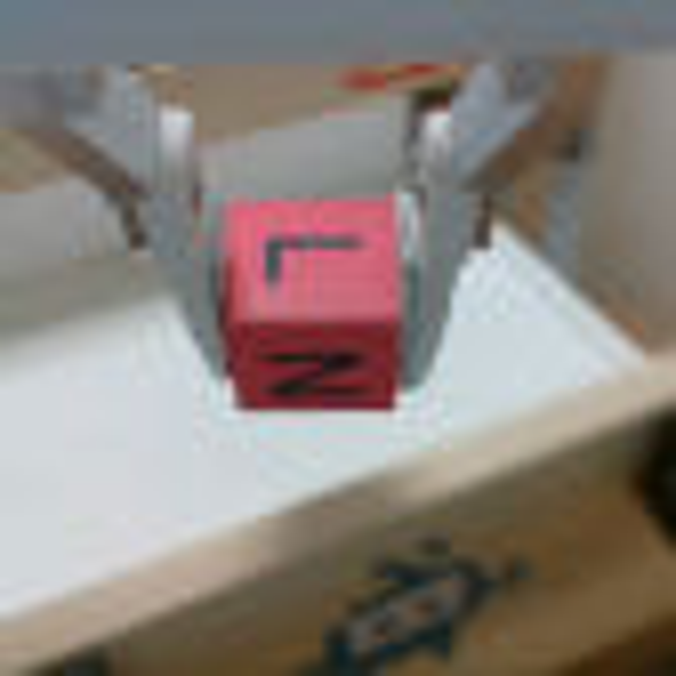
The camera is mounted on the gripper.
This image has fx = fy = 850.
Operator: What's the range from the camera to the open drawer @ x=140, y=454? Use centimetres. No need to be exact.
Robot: 33 centimeters.
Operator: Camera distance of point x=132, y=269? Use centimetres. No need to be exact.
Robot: Depth: 41 centimeters.
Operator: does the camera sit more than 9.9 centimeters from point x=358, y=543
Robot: Yes.
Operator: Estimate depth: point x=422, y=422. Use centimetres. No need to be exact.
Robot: Somewhere near 34 centimeters.
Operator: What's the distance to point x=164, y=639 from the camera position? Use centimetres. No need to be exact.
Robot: The depth is 22 centimeters.
